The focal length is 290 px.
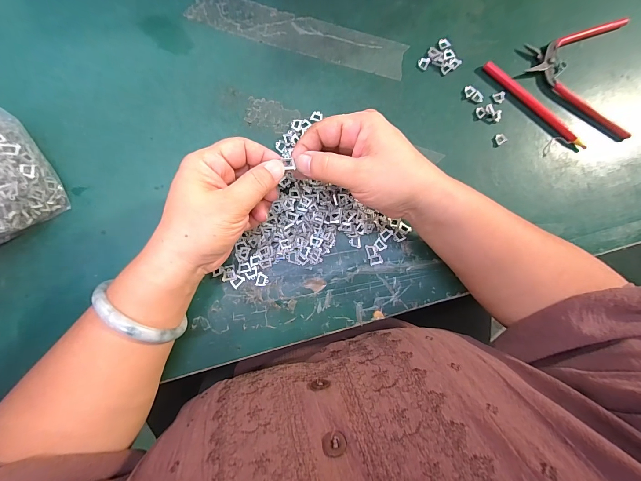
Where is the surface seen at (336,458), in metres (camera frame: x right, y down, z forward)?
(0.009, 0.125, 0.168)

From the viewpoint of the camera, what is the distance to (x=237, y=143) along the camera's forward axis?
0.22 meters

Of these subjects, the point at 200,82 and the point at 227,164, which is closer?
the point at 227,164

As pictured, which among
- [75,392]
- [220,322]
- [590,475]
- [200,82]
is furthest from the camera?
[200,82]

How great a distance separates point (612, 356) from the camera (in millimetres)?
202

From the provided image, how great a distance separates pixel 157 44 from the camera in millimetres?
301

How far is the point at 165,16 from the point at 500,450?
1.488 ft

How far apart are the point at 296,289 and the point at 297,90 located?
0.20 meters

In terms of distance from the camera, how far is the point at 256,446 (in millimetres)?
170

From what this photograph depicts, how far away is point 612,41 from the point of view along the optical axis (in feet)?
1.12

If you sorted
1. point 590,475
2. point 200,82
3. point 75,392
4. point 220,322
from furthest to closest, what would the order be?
point 200,82, point 220,322, point 75,392, point 590,475

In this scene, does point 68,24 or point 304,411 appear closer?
point 304,411

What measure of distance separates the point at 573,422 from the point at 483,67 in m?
0.33

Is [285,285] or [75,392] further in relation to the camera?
[285,285]

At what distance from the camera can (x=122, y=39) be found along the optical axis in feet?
0.98

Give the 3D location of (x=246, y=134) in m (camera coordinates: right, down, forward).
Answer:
(-0.075, -0.107, 0.297)

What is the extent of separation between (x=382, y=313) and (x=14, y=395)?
0.922 feet

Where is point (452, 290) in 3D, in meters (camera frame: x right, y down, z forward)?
(0.132, 0.051, 0.296)

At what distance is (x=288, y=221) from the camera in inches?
11.06

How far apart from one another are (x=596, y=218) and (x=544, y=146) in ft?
0.31

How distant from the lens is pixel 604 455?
0.471 feet

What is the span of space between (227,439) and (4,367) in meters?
0.23

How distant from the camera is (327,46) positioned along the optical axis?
0.32 meters
